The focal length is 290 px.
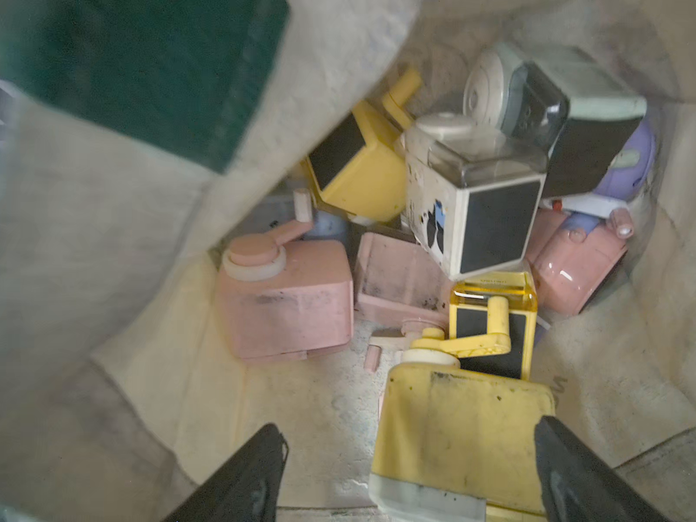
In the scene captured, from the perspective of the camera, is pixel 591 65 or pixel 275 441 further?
pixel 591 65

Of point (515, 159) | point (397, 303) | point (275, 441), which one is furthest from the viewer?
point (397, 303)

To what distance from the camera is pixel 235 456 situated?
8.4 cm

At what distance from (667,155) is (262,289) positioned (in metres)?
0.26

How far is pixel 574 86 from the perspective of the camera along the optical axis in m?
0.13

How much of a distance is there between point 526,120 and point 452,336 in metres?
0.12

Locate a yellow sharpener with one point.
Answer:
(461, 434)

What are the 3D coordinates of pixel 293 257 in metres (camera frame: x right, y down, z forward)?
(-0.034, -0.002, 0.197)

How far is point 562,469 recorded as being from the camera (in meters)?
0.07

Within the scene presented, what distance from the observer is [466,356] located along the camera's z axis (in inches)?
6.33

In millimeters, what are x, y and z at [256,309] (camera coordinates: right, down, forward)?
(-55, 29, 188)

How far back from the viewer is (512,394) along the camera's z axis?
0.454ft

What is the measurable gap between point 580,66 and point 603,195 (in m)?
0.09

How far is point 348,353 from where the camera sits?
23.3 centimetres

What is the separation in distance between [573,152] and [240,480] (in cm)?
18.7

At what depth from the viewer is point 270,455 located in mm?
96

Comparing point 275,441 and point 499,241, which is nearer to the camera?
point 275,441

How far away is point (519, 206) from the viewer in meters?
0.13
